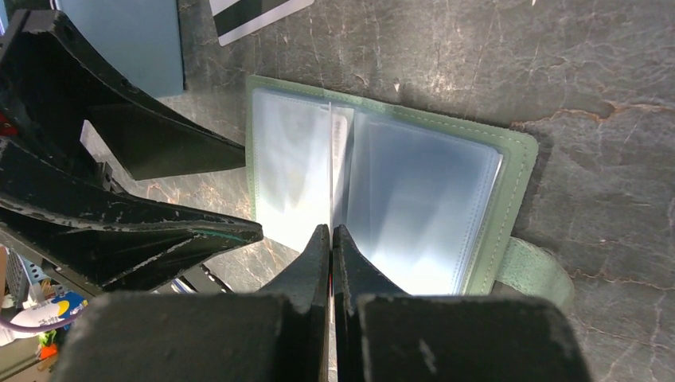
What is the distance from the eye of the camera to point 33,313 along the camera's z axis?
0.710 metres

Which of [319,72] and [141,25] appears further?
[141,25]

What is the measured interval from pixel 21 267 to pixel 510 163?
94.6 centimetres

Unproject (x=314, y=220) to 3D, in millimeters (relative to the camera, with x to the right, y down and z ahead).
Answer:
(-12, 16, 197)

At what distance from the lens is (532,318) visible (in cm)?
3.3

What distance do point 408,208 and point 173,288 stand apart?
1.104 ft

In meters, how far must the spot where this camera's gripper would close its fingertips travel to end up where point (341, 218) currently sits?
0.033

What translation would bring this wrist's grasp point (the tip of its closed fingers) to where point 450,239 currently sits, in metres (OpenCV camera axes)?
(0.052, 0.004, 0.000)

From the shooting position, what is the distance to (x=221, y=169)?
0.747 ft

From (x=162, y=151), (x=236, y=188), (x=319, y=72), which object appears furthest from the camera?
(x=236, y=188)

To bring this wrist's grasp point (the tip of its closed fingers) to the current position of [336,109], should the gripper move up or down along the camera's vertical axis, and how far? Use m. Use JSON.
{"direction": "up", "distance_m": 0.057}

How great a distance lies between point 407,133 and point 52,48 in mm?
160

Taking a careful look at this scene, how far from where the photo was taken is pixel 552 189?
0.403 ft

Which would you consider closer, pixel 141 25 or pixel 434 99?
pixel 434 99

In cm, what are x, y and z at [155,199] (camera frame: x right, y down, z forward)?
(-19.4, 0.8, 36.8)

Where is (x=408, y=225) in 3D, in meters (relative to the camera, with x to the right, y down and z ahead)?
(0.034, 0.016, 0.160)

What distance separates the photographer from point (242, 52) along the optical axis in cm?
20.8

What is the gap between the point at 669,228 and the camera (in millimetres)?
106

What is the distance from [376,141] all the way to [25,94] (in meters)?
0.147

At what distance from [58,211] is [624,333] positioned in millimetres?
202

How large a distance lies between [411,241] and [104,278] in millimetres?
143

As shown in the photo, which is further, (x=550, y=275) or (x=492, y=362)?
(x=550, y=275)

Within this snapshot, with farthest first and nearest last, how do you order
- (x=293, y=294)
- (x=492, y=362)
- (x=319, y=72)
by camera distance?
(x=319, y=72) > (x=293, y=294) > (x=492, y=362)

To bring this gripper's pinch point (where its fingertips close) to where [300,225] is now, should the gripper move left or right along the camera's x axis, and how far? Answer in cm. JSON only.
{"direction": "left", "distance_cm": 1.9}

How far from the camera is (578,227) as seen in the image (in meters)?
0.121

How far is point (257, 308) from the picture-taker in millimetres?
34

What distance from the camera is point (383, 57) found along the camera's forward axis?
0.493ft
